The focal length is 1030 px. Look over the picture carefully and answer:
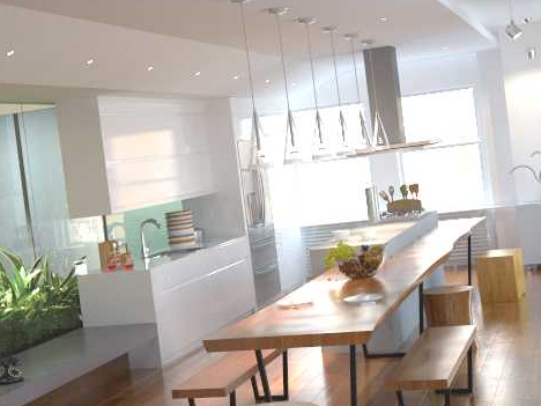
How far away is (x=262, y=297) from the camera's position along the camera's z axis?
36.0 ft

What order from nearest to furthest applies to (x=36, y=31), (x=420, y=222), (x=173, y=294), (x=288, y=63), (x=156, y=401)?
(x=36, y=31) < (x=156, y=401) < (x=173, y=294) < (x=420, y=222) < (x=288, y=63)

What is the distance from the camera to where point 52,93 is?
7561 millimetres

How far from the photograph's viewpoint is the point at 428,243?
8791 millimetres

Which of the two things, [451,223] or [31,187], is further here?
[451,223]

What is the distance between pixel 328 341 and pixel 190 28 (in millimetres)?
2721

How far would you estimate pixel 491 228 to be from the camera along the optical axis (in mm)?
12523

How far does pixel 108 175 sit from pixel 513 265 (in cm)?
383

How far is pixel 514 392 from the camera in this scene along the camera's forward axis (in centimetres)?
633

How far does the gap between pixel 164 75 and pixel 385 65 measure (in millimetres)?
2677

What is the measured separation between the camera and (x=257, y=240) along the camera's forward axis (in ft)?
35.9

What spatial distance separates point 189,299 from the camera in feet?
29.6

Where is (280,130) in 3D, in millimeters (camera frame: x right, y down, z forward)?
(114, -871, 12274)

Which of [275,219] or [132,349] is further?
[275,219]

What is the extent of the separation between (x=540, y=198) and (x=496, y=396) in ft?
19.3

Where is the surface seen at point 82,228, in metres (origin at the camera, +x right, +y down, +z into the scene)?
(-1.61, 0.22, 8.70)

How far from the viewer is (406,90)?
499 inches

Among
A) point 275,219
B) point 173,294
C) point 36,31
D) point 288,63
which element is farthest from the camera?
point 275,219

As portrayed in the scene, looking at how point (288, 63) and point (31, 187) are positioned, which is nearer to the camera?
point (31, 187)

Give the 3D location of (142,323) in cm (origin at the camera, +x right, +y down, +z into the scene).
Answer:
(-105, 98, 835)

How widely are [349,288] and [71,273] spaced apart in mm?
2844

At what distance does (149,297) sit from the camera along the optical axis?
328 inches

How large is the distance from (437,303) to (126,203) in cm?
275
